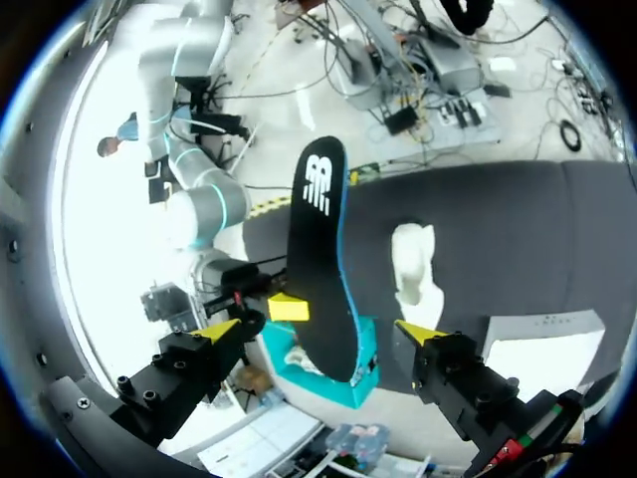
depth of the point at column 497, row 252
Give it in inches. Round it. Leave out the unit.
14
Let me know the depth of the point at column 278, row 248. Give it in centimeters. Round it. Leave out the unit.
81
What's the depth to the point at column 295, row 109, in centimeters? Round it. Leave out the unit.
156
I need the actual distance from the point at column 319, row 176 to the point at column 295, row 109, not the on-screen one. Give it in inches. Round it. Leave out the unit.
71
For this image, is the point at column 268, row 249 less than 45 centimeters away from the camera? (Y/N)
N
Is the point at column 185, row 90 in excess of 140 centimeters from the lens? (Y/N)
Y
